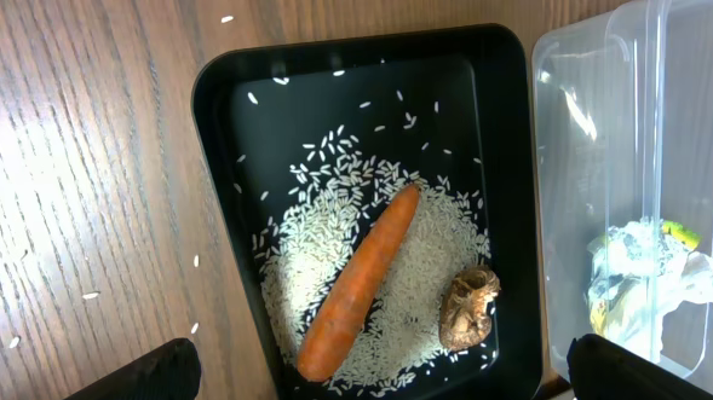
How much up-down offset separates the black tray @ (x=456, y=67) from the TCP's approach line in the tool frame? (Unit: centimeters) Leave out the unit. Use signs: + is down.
-4.8
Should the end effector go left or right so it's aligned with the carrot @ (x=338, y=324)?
left
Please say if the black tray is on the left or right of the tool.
right
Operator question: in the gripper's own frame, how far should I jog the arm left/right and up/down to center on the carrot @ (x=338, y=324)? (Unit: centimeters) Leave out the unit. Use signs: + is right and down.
(-2.7, 8.6)
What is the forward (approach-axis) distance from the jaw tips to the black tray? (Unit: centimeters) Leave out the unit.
20.5
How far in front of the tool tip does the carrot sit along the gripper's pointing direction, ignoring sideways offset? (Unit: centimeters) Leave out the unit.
10.9
